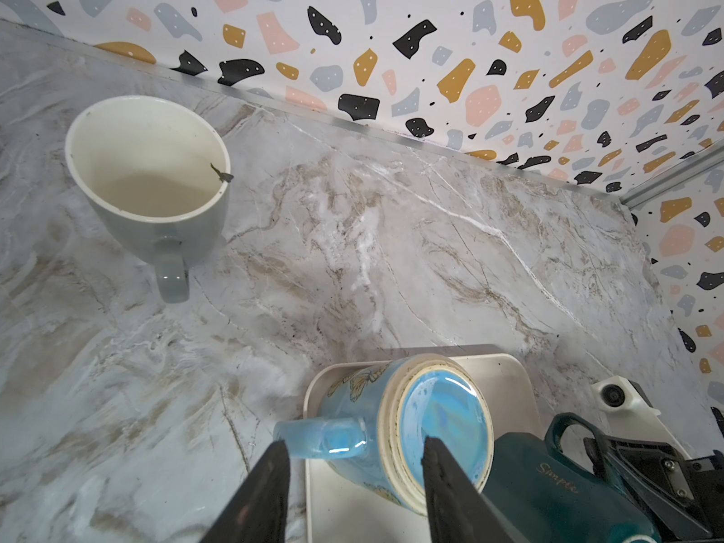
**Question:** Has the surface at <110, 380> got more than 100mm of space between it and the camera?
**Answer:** yes

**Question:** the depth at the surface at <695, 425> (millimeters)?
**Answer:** 490mm from the camera.

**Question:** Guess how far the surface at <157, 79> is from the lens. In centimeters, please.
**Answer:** 31.6cm, roughly.

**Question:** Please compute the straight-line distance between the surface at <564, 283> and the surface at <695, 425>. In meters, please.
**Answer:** Roughly 0.311m.

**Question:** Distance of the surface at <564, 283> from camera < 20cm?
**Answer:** no

